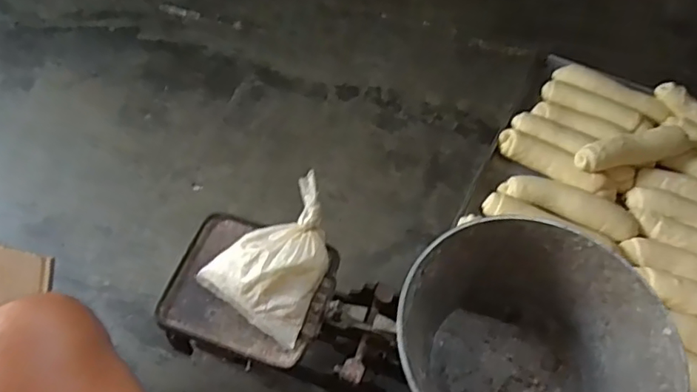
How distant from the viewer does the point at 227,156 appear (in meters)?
0.927

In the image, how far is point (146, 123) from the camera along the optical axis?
956 mm

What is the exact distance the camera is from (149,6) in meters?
1.142

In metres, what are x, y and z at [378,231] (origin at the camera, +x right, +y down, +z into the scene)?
(0.048, 0.057, 0.852)

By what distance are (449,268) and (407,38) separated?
0.706m

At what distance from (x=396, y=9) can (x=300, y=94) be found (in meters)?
0.335

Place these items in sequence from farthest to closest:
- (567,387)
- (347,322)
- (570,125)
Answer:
(570,125) > (347,322) > (567,387)

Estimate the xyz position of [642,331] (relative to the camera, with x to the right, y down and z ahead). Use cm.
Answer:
(28.0, 12.9, 51.0)

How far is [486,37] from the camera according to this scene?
111.5cm

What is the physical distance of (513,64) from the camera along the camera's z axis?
3.506ft

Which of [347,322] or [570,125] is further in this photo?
[570,125]

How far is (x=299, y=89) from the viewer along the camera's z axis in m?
1.021

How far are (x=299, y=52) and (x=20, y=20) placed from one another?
59.2 centimetres

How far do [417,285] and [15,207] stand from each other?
705mm

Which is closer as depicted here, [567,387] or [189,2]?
[567,387]

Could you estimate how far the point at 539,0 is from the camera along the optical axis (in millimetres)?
1156

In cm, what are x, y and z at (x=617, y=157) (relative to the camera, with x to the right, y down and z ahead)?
(43.8, -6.3, 87.1)

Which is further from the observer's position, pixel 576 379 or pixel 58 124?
pixel 58 124

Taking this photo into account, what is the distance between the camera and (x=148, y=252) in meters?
0.834

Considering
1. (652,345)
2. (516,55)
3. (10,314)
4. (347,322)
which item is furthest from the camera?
(516,55)

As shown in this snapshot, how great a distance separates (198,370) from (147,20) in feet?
2.477

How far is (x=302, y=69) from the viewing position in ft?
3.471

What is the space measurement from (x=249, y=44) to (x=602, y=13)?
755 mm
